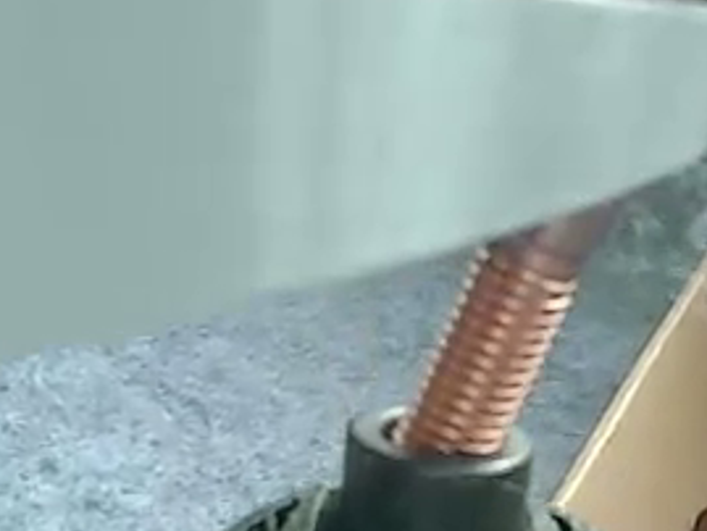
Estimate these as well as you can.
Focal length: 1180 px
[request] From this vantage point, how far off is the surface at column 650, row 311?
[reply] approx. 437 millimeters
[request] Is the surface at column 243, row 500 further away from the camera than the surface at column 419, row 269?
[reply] nope
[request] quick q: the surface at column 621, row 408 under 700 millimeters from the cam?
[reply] yep
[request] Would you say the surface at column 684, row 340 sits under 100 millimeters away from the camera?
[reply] nope
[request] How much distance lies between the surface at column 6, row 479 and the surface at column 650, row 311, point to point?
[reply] approx. 230 millimeters
